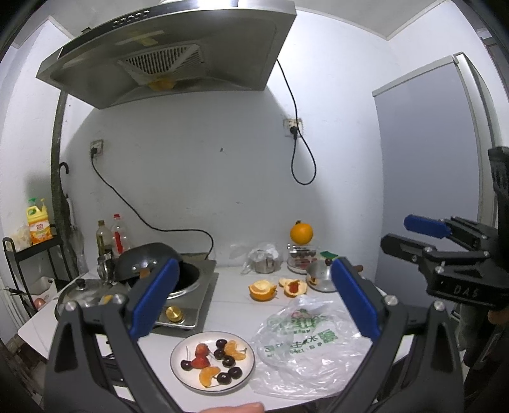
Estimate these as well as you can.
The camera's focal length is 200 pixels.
Set the gripper width for the whole orange at (301, 233): how wide is it?
a) 16.9 centimetres b) 9.7 centimetres
Answer:
b
Tell me the distance between the small steel lidded pot at (320, 278) and the red fruit at (293, 287).
a) 17.0 centimetres b) 9.7 centimetres
Answer:
b
How far is the white plate at (178, 351) away from the range hood at (172, 54)?
a) 90.2 centimetres b) 54.0 centimetres c) 150.6 centimetres
Answer:
a
dist the whole orange at (301, 233) to the crumpled bag at (264, 257)?
a) 3.8 centimetres b) 10.7 centimetres c) 6.4 centimetres d) 18.0 centimetres
Answer:
d
